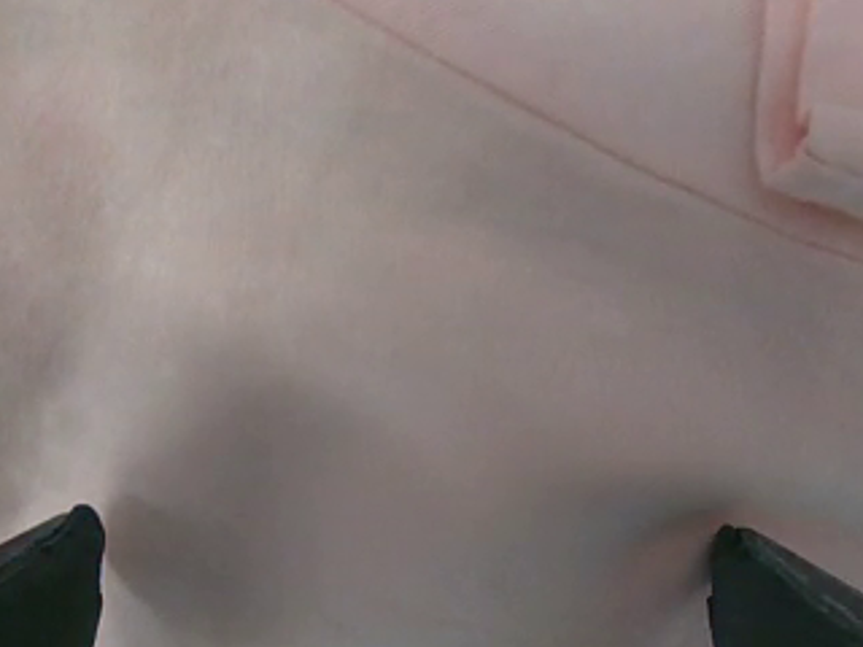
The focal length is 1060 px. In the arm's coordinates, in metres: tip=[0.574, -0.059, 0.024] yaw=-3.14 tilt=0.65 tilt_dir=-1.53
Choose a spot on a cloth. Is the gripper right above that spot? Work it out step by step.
Cloth: at (440, 195)
Where the gripper would land: (407, 531)
Gap right in the image: about 0.004 m
Gap up in the image: about 0.048 m
Image right, in the arm's axes = (cos(yaw), sin(yaw)) = (cos(-3.14), sin(-3.14)) = (-1.000, -0.002)
Image up, in the arm's axes = (-sin(yaw), cos(yaw)) = (0.002, -1.000)
Move = gap right * image right + gap up * image up = 0.004 * (-1.000, -0.002) + 0.048 * (0.002, -1.000) = (-0.004, -0.048) m
New position = tip + move = (0.574, -0.059) + (-0.004, -0.048) = (0.570, -0.107) m
Length of the move = sqrt((-0.004)^2 + (-0.048)^2) = 0.048 m
Lined up (within 0.02 m)? 0.048 >= 0.02, so no
